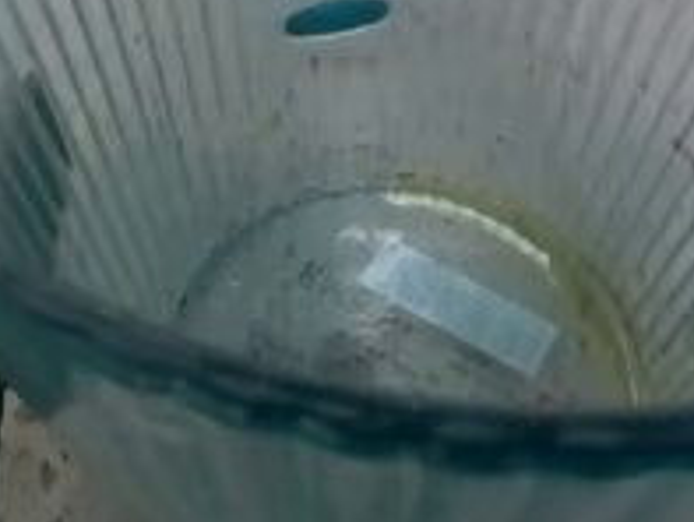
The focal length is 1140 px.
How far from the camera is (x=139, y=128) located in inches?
5.11

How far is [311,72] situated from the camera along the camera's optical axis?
0.15 m

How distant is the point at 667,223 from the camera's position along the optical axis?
0.446 feet

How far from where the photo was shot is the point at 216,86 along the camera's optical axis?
13.9 cm

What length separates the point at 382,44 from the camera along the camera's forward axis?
0.15 m

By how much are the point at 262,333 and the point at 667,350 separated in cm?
5.1

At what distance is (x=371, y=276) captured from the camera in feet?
0.51

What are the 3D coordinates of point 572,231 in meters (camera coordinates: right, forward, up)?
(0.030, 0.151, 0.004)

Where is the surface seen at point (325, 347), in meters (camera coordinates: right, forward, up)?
(-0.003, 0.150, -0.011)

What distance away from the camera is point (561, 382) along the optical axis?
0.477 ft

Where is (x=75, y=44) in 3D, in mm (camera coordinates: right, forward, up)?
(-28, 115, 22)

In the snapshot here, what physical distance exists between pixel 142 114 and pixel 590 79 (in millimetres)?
54

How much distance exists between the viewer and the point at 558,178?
14.9 cm

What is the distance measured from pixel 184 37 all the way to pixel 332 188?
0.04 metres

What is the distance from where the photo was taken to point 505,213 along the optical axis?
156mm
